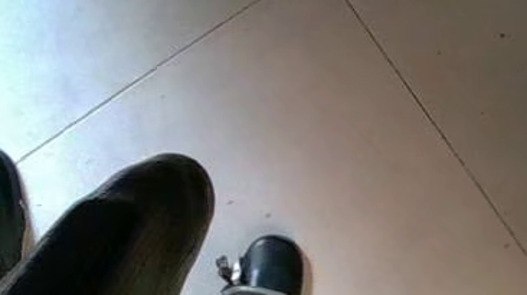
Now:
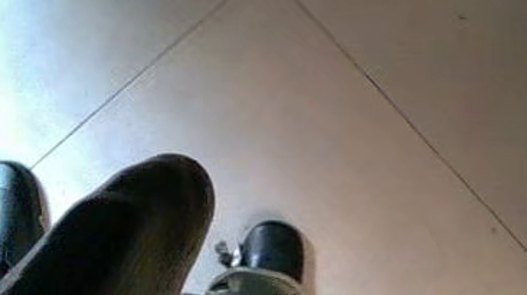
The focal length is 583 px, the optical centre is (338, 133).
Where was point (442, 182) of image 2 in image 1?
[464, 193]
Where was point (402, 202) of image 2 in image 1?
[423, 208]
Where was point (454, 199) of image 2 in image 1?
[473, 211]
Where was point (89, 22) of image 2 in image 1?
out of view
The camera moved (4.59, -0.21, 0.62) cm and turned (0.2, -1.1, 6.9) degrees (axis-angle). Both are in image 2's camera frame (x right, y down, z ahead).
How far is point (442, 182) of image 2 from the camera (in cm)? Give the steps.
Same point in image 1: (464, 193)
Lens distortion: small
Without the rotation = (464, 193) rotated by (-0.2, 1.1, -6.9) degrees = (482, 179)
Parallax in x = 482 - 442 = 40 px
Pixels from centre = 482 - 338 = 144 px
Depth = (focal length * move right - pixels from centre * move ahead) / parallax = (583 * 4.59 - 144 * 0.62) / 40 = (2675.97 - 89.28) / 40 = 2586.69 / 40 = 64.7 cm
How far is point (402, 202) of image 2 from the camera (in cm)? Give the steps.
Same point in image 1: (423, 208)
Lens distortion: small
Without the rotation = (423, 208) rotated by (-0.2, 1.1, -6.9) degrees = (443, 199)
Parallax in x = 443 - 402 = 41 px
Pixels from centre = 443 - 338 = 105 px
Depth = (focal length * move right - pixels from centre * move ahead) / parallax = (583 * 4.59 - 105 * 0.62) / 41 = (2675.97 - 65.1) / 41 = 2610.87 / 41 = 63.7 cm
